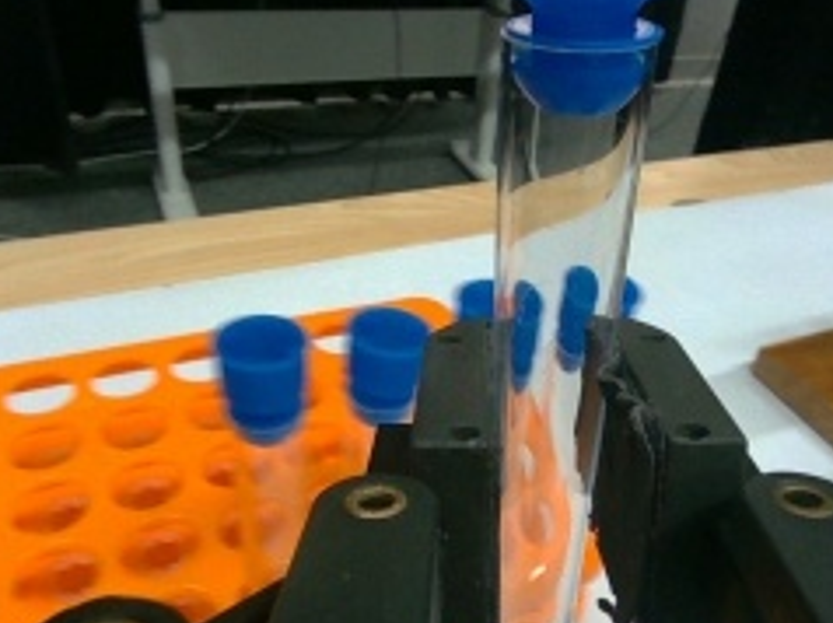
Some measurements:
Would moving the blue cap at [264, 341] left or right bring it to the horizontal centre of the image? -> Right.
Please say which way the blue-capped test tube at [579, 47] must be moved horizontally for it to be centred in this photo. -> Left.
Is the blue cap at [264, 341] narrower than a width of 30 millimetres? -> Yes.
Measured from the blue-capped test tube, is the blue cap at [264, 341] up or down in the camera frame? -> Down.
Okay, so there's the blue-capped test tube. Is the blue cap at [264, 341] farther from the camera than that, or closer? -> Farther.
